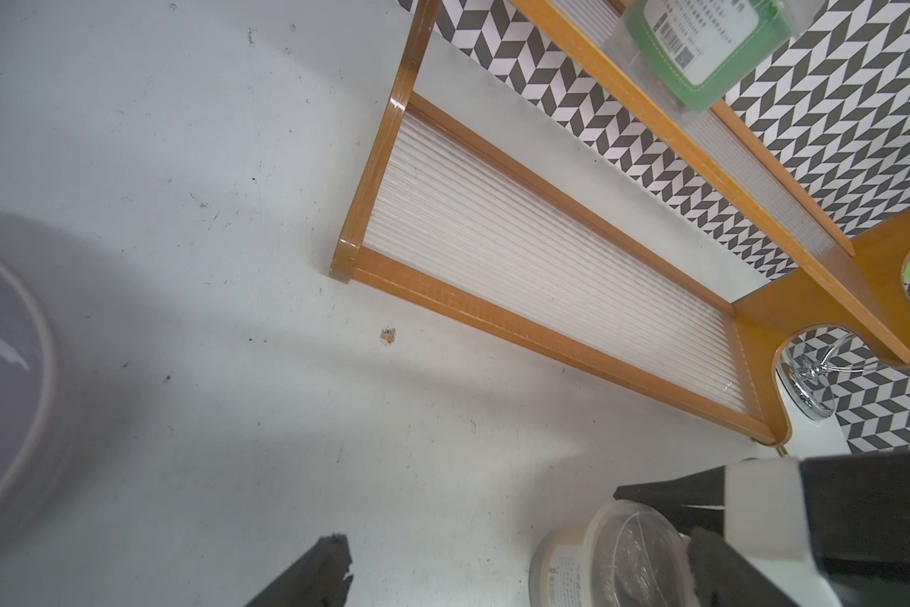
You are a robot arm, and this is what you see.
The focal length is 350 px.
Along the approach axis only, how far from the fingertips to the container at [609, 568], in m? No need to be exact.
About 0.05 metres
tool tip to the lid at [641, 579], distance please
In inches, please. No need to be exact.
About 5 inches
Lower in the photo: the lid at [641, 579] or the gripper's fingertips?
The lid at [641, 579]
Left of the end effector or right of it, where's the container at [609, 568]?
Right
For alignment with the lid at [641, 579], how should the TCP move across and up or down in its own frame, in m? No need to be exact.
0.07 metres right and 0.10 metres down
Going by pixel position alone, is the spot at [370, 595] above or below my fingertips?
Below
